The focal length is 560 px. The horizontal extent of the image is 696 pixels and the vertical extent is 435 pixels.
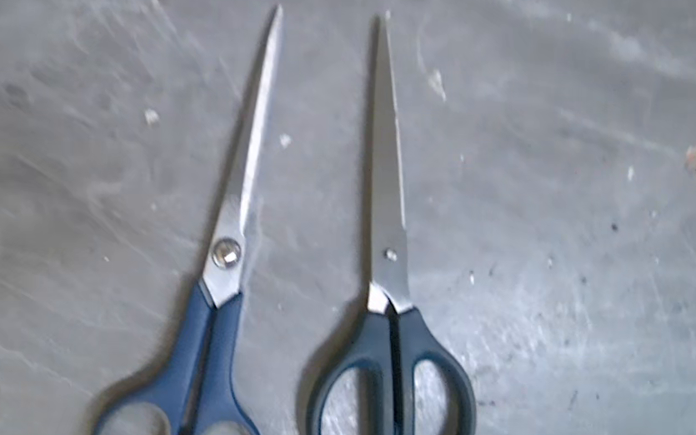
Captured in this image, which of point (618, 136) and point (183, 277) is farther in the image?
point (618, 136)

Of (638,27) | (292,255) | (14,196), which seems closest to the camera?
(14,196)

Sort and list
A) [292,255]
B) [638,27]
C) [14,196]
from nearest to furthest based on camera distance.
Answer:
1. [14,196]
2. [292,255]
3. [638,27]

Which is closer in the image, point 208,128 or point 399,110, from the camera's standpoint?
point 208,128

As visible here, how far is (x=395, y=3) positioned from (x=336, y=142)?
50mm

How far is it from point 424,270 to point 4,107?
0.165 meters

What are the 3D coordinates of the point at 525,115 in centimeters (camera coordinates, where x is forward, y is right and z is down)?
(23.9, 6.3, -3.4)

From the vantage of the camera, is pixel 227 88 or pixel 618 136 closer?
pixel 227 88

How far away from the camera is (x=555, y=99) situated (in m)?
0.242

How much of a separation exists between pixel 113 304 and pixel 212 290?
3.7 cm

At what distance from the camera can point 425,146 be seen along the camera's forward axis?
0.743ft

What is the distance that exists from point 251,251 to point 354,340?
5.0cm

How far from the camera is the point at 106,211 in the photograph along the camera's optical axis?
18.9 centimetres

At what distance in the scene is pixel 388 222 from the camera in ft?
0.729

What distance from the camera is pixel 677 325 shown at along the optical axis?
0.267 m

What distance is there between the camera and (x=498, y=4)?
23.2cm

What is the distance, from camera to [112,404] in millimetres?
189

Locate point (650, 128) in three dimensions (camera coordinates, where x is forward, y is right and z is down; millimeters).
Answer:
(256, 111, -30)

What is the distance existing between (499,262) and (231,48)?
12.9 cm

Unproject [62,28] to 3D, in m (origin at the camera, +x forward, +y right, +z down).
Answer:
(0.182, -0.098, -0.062)

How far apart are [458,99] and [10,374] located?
0.192m

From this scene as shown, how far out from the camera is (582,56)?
0.803ft

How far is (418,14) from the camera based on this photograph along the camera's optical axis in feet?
0.730
